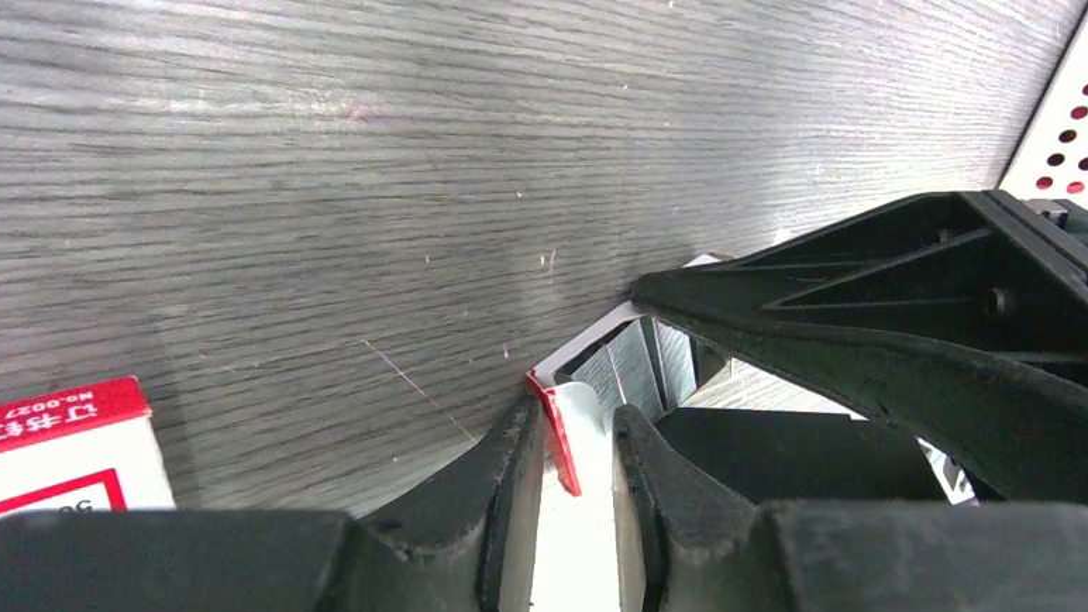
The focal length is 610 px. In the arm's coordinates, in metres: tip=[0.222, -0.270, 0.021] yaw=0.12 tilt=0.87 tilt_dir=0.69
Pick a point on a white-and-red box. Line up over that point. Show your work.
White-and-red box: at (73, 459)
Going straight down, the gripper lands at: (571, 415)
Gap right in the picture: about -0.090 m
Gap up in the picture: about 0.034 m, ignoring height (the point only appears below the landing spot because of the viewpoint)
Picture right, in the arm's axes = (cos(yaw), sin(yaw)) = (cos(0.12), sin(0.12)) = (0.993, 0.120)
Picture up, in the arm's axes = (-sin(yaw), cos(yaw)) = (-0.120, 0.993)
Move = gap right * picture right + gap up * picture up = -0.090 * (0.993, 0.120) + 0.034 * (-0.120, 0.993) = (-0.093, 0.023) m
New position = tip + move = (0.222, -0.270) + (-0.093, 0.023) = (0.129, -0.247) m
Distance to move = sqrt((-0.093)^2 + 0.023^2) = 0.096 m
Lined up before moving (within 0.02 m)? 0.096 >= 0.02, so no
